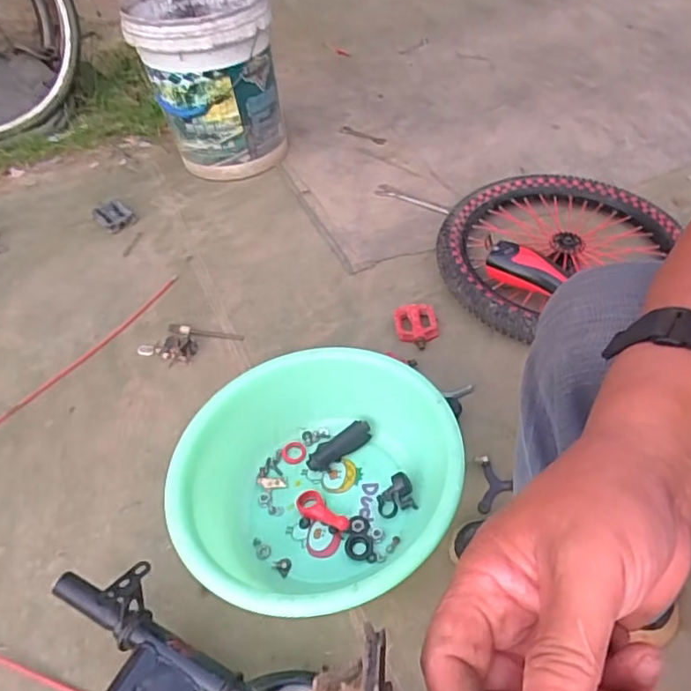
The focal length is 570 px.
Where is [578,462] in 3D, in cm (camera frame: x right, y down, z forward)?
(9.6, 4.8, 22.5)

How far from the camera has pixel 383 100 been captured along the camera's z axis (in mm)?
1609

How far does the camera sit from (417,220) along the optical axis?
1.23m

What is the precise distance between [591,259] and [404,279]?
1.177 ft

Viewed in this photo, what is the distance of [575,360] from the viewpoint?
361 millimetres

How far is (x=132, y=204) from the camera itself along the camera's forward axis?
1.40 m

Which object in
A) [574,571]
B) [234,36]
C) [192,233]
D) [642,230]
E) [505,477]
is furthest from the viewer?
[192,233]

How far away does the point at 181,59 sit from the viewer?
1208mm

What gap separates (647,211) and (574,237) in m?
0.18

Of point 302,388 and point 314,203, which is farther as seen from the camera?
point 314,203

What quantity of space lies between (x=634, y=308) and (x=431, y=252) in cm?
81.7

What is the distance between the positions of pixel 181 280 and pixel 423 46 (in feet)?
3.74

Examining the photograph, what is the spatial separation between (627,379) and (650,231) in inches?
36.96

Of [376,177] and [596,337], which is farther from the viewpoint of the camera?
[376,177]

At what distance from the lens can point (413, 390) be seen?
0.78 metres

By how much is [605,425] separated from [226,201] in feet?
4.09

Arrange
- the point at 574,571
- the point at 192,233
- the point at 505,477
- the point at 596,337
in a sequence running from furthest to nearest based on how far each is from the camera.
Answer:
the point at 192,233 → the point at 505,477 → the point at 596,337 → the point at 574,571

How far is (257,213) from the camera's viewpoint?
132.4cm

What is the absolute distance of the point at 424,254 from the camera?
1.14 metres

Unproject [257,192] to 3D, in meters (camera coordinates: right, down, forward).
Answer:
(-0.200, -0.363, 1.371)

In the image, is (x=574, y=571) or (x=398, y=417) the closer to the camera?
(x=574, y=571)

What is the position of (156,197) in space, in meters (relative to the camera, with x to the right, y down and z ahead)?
(-0.439, -0.353, 1.408)

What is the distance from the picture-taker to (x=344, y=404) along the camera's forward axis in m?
0.85
